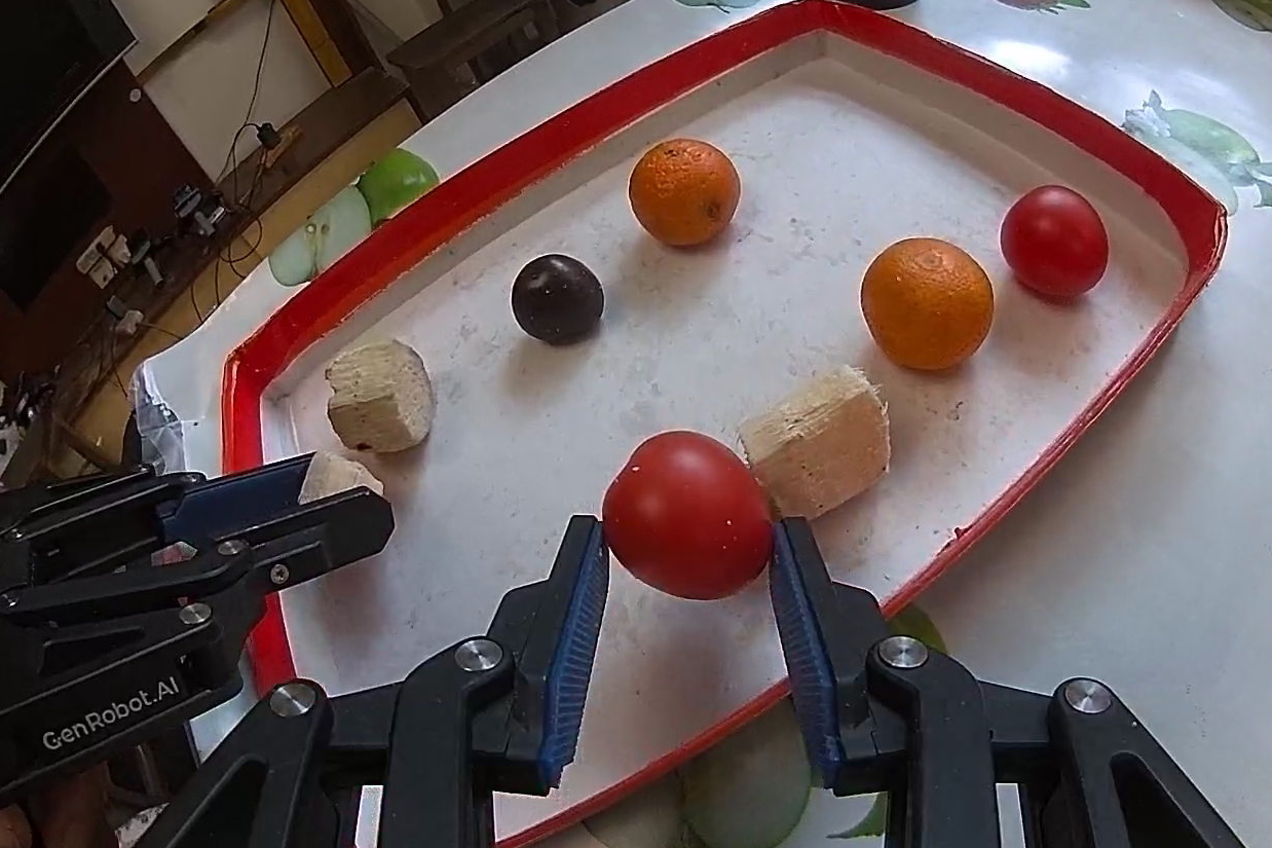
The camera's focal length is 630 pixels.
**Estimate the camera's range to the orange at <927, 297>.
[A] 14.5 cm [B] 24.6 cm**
[A] 14.5 cm

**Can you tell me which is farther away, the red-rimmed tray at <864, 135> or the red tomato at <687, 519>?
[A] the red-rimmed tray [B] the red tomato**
[A] the red-rimmed tray

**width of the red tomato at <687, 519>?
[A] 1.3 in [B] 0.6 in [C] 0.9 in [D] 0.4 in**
[A] 1.3 in

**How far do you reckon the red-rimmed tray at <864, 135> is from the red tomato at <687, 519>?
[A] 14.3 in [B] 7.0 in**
[B] 7.0 in

